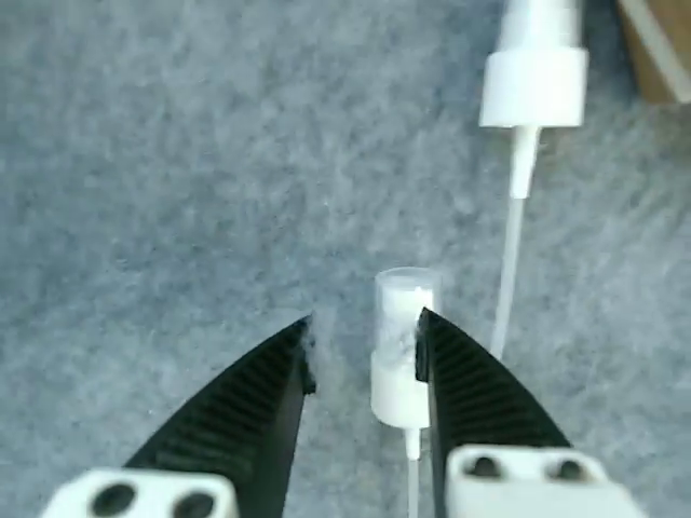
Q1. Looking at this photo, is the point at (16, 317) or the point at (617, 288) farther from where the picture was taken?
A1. The point at (16, 317).

